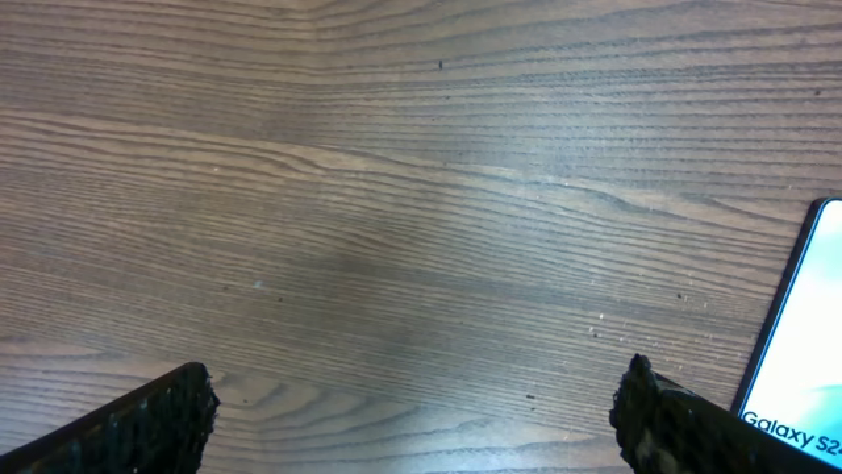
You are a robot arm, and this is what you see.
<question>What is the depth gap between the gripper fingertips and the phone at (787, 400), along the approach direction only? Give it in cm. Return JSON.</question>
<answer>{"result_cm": 12.1}</answer>
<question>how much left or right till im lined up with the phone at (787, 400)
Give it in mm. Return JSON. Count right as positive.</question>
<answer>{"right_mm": 227}</answer>
